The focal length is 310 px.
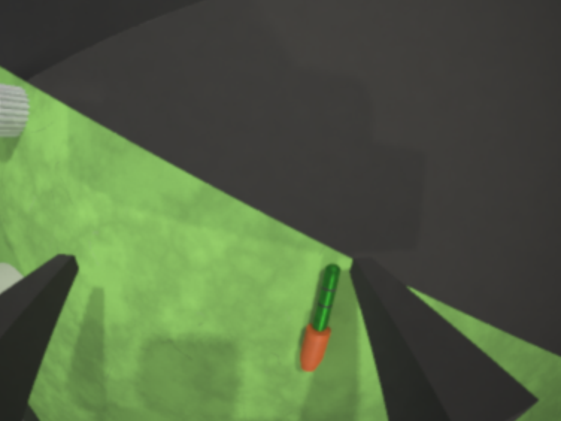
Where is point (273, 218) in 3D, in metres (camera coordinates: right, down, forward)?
(-0.003, 0.003, 0.129)

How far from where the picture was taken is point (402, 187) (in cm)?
12.0

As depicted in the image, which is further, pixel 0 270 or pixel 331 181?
pixel 0 270

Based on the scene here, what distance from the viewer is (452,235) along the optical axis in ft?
0.395

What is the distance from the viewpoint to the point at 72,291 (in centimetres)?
15.4

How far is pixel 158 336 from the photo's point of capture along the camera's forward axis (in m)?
0.149

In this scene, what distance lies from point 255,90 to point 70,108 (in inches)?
3.99

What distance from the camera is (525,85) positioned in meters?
0.103

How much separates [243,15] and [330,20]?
0.121 feet

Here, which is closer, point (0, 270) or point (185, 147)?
point (185, 147)

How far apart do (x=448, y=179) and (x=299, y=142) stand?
6.4cm

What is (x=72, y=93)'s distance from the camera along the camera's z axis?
0.131 m

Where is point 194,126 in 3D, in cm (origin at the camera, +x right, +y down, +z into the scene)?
(-3.6, -3.6, 12.6)

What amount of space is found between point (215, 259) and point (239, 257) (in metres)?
0.011

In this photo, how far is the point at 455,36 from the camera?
0.104 m

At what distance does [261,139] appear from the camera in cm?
12.3
